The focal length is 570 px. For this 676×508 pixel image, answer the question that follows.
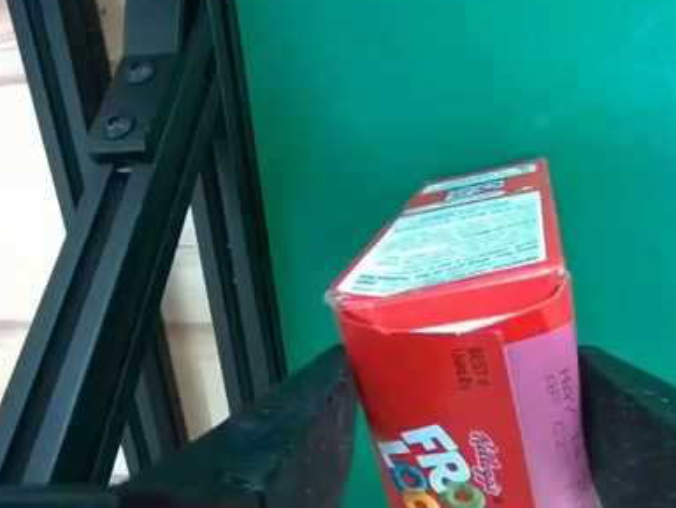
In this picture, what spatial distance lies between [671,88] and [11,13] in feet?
0.719

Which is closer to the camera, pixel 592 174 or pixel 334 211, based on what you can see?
pixel 592 174

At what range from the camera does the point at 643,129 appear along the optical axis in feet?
0.601

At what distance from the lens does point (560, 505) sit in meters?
0.088

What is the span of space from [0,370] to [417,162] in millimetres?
223

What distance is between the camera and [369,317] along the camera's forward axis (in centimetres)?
8.8

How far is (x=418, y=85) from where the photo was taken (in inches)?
7.78

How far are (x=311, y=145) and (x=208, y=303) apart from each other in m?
0.084

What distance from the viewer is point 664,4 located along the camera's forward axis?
0.557ft

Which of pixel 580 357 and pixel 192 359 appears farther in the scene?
pixel 192 359

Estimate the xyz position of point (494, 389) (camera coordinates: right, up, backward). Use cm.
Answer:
(2.4, -2.0, -8.3)

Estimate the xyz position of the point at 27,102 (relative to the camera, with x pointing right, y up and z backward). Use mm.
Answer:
(-118, 58, -235)

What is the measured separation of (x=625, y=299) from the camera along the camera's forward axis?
0.205 meters

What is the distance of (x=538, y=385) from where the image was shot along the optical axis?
8.2cm

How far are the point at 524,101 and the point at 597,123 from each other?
2.7cm

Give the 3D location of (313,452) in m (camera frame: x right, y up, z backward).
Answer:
(-0.003, -0.026, -0.074)

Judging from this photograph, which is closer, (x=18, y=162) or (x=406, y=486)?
(x=406, y=486)

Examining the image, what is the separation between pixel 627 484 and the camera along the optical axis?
77 millimetres

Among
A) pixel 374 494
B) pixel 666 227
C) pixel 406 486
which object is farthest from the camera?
pixel 374 494

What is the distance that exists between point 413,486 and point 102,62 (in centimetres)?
18.5

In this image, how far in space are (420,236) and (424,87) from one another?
0.099 m

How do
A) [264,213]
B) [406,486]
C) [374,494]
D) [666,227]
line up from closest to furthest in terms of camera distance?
[406,486] → [666,227] → [264,213] → [374,494]

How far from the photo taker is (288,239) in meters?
0.230
